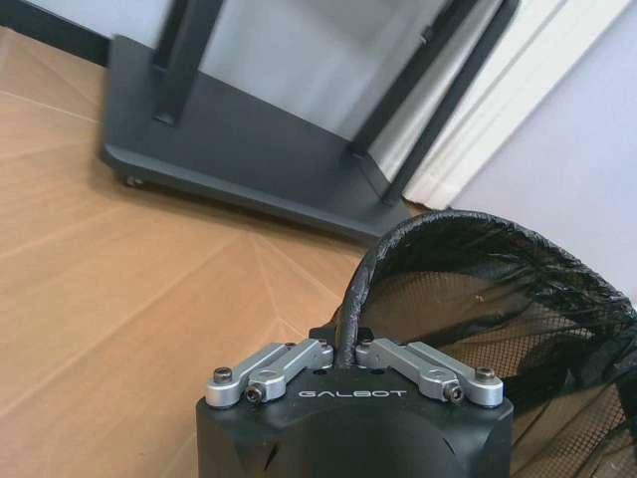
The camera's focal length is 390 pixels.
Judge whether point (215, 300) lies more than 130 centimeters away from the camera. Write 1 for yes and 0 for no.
0
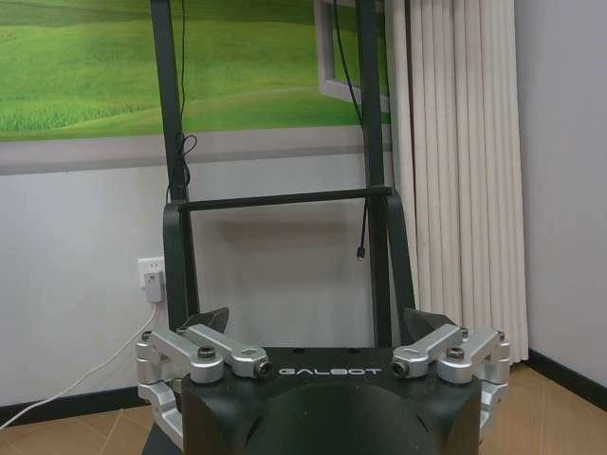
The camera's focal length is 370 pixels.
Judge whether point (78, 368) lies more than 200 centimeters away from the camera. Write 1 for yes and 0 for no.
0
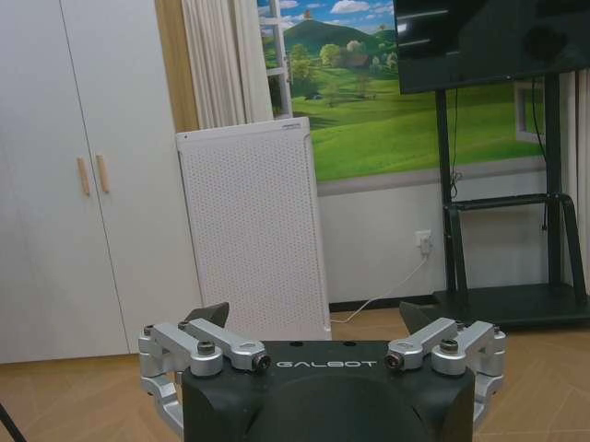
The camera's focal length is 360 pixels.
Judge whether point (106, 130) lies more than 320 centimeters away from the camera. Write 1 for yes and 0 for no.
0
